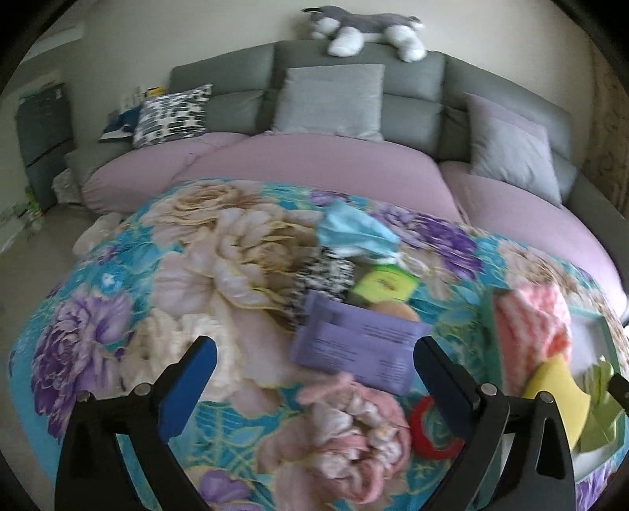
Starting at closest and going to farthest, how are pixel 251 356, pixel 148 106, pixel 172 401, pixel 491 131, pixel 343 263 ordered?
pixel 172 401, pixel 251 356, pixel 343 263, pixel 491 131, pixel 148 106

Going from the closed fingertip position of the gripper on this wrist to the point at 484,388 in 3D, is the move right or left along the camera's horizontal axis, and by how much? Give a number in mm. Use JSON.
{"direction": "right", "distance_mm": 61}

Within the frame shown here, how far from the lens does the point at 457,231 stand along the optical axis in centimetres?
34.2

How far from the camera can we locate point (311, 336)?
187 mm

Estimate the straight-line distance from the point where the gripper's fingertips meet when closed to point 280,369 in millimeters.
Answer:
80

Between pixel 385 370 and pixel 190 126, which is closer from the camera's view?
pixel 385 370

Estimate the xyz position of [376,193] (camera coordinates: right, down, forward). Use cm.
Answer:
(12.0, -14.8, 43.3)

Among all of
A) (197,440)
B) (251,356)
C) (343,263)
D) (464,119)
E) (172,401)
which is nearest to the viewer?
(172,401)

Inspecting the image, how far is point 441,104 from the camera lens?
0.721 m

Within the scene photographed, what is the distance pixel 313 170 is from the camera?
19.56 inches

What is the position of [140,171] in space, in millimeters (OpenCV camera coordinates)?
(-623, -356, 652)

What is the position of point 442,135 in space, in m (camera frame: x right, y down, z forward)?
(0.516, -0.539, 0.754)

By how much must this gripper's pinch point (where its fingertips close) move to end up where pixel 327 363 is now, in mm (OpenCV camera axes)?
(12, 38, 49)

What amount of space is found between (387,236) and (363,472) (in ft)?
0.689

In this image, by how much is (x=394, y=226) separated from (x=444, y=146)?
2.370 feet

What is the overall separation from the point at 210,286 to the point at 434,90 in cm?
110.1

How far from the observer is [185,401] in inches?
2.82

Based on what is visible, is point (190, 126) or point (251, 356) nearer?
point (251, 356)

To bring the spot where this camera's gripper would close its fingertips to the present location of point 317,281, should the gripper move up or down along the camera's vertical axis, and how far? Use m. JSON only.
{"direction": "up", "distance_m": 0.026}

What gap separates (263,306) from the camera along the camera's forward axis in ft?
0.753

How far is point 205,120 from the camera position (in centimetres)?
93.4

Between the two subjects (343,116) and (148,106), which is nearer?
(343,116)

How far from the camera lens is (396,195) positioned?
430 mm

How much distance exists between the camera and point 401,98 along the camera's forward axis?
2.434 feet

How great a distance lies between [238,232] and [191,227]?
80 millimetres

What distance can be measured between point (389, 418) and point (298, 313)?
11.3 cm

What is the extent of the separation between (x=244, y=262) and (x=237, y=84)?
1163mm
